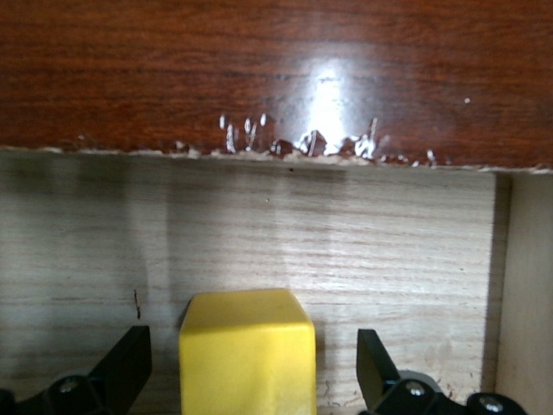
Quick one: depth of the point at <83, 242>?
6.4 inches.
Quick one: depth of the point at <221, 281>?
6.8 inches.
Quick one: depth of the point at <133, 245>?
6.6 inches.
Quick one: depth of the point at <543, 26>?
3.8 inches.
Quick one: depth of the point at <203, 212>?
6.7 inches.
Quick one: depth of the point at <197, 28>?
3.3 inches.
